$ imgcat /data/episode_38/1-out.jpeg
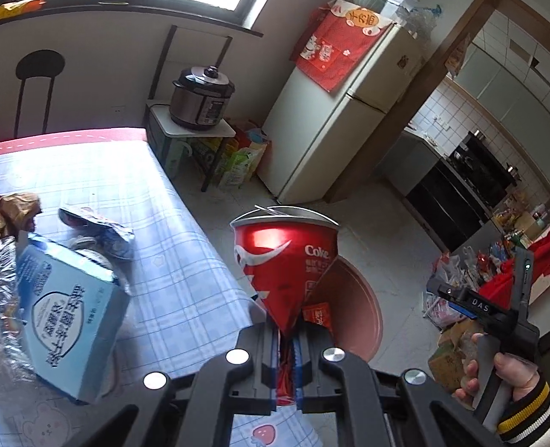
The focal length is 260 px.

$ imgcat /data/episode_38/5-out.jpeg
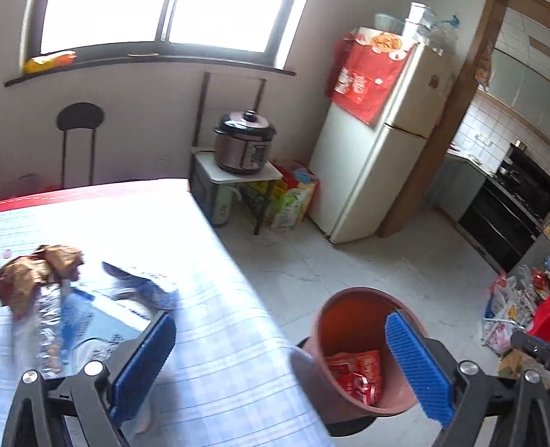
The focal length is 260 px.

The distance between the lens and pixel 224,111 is 1.38 meters.
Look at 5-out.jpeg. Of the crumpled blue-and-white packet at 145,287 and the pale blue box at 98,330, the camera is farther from the crumpled blue-and-white packet.
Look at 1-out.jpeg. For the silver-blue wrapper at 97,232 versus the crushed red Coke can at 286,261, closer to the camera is the crushed red Coke can.
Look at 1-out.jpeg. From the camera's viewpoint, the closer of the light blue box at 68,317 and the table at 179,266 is the light blue box.
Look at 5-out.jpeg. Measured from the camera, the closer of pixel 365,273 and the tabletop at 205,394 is the tabletop at 205,394.
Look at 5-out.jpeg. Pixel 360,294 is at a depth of 0.49 meters.
